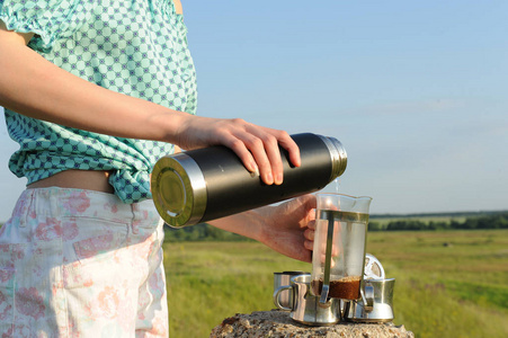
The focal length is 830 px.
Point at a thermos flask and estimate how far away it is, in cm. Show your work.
Position in the image: (234, 183)
Edge pixels: (153, 196), (345, 160)
Size in pixels = √((345 − 153)² + (196 − 160)²) = 195 px
Real size ≈ 20.2 cm
Depth = focal length × real size / size in pixels = 830 × 20.2 / 195 = 86.0 cm
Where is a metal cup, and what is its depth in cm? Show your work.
Position in the image: (309, 303)
Edge pixels: (278, 287), (338, 321)
Size in pixels = √((338 − 278)² + (321 − 287)²) = 69 px
Real size ≈ 9.9 cm
Depth = focal length × real size / size in pixels = 830 × 9.9 / 69 = 119.1 cm
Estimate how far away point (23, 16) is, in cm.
90.2
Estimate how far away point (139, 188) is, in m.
0.972
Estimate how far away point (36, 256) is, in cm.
94.8
